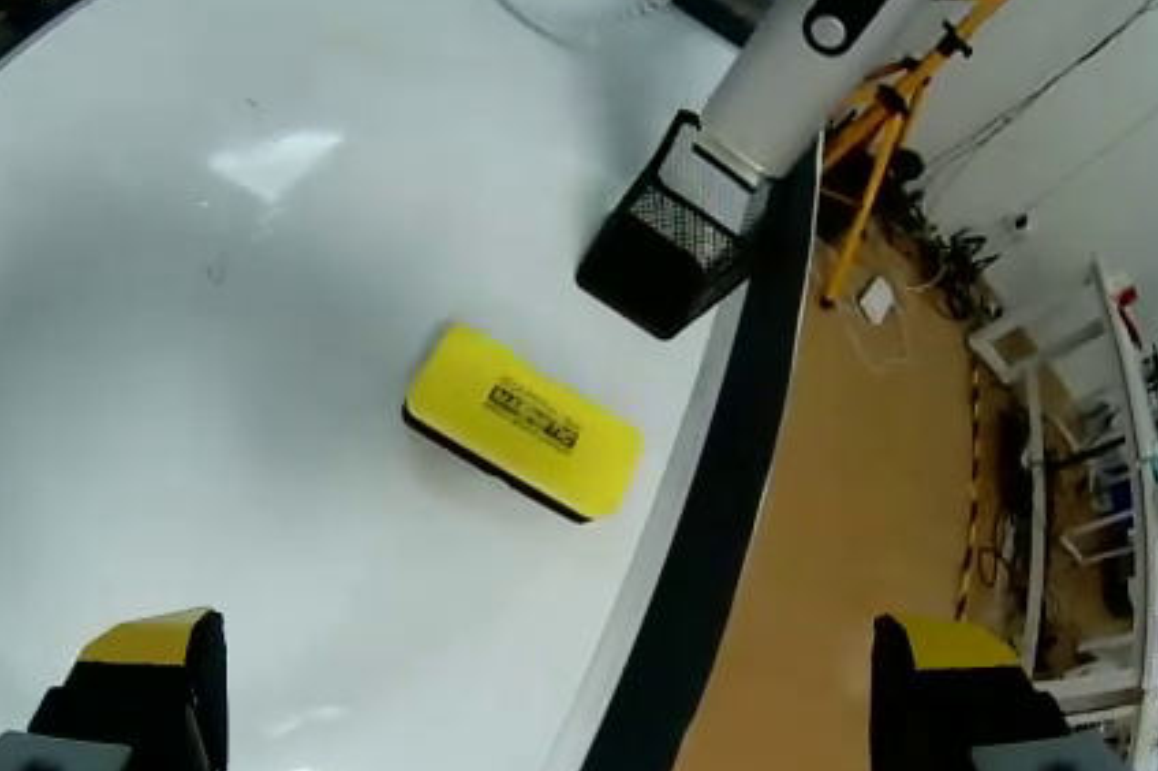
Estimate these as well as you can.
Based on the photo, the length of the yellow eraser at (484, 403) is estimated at 11cm.
